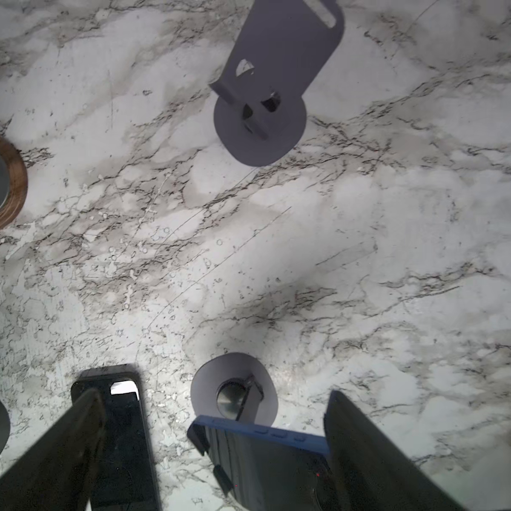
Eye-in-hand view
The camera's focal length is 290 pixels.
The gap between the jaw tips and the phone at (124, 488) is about 28 cm.
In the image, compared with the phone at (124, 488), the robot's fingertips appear higher.
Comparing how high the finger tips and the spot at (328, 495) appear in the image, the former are higher.
